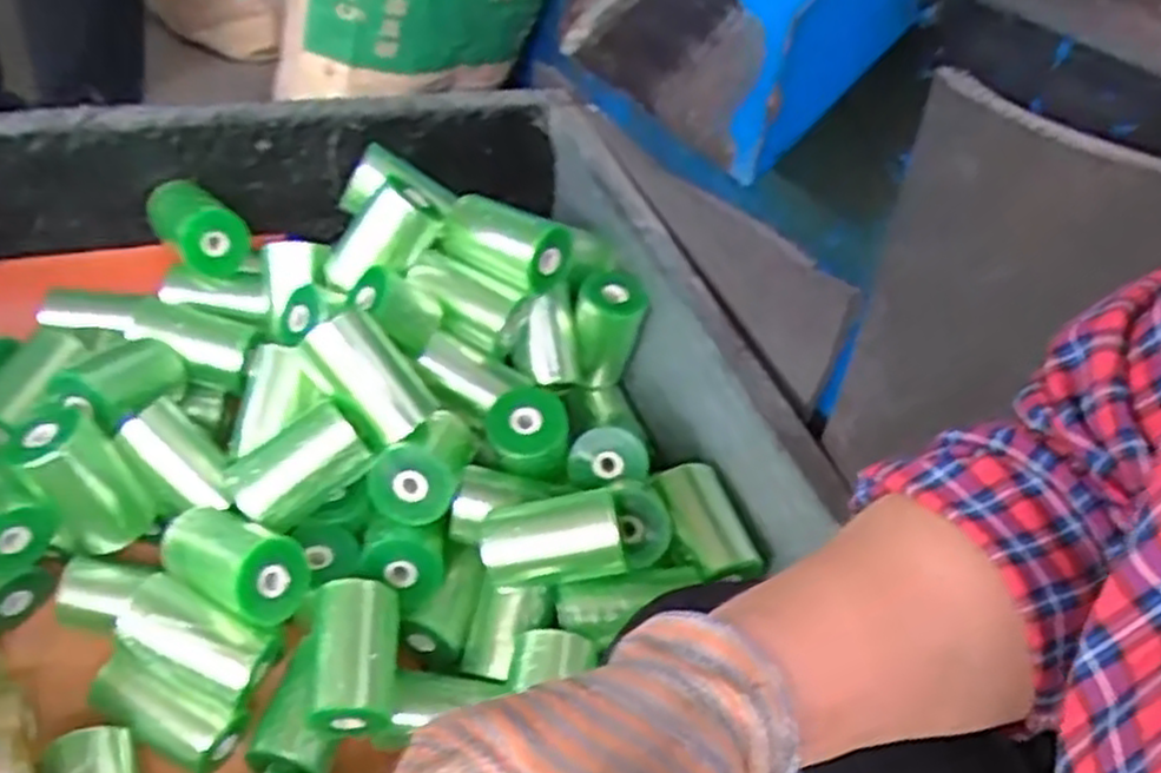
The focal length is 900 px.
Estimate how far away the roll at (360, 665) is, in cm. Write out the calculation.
Opposite edges: (357, 577), (350, 734)
Real span ≈ 11.7 cm
Span in pixels = sqrt((357 - 350)^2 + (734 - 577)^2) = 157 px
Depth = focal length * real span / span in pixels = 900 * 11.7 / 157 = 67.1 cm
